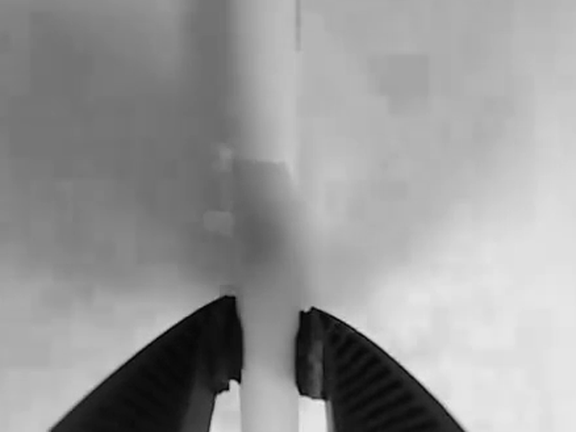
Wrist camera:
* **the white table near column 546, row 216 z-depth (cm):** 15.5
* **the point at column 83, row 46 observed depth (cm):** 13.9
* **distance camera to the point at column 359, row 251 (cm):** 15.8
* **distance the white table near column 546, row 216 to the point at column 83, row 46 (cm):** 12.2
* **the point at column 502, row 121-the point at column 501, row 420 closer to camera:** point at column 502, row 121
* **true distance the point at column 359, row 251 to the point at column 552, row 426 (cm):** 8.3
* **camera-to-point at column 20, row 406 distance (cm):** 16.7
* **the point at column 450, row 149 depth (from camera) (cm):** 14.9
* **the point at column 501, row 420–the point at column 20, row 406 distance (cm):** 14.0
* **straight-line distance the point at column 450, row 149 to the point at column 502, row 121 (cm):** 1.4
